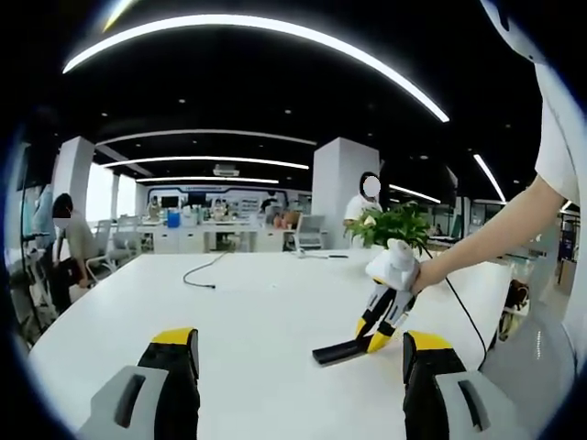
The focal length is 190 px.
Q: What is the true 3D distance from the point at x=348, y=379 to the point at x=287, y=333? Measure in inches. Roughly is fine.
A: 7in.
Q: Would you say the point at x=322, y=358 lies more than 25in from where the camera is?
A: No.
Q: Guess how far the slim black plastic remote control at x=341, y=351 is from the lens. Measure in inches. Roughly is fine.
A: 12in.
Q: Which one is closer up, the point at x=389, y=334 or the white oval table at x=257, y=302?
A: The point at x=389, y=334.
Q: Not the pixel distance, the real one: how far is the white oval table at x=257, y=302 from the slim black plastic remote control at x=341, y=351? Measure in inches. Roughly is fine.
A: 11in.
